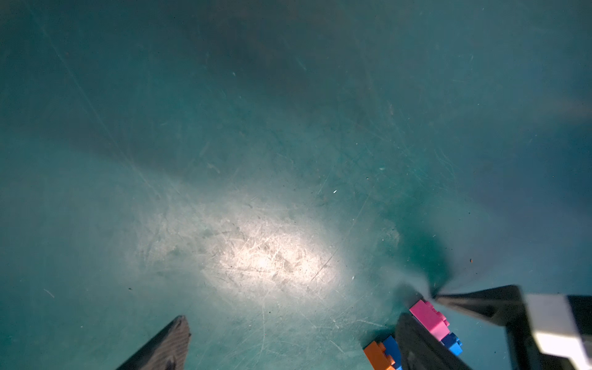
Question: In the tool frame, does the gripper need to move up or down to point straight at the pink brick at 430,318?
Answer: down

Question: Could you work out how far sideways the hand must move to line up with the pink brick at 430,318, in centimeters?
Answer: right 16.3cm

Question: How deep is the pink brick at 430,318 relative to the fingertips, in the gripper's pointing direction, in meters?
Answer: 0.095m

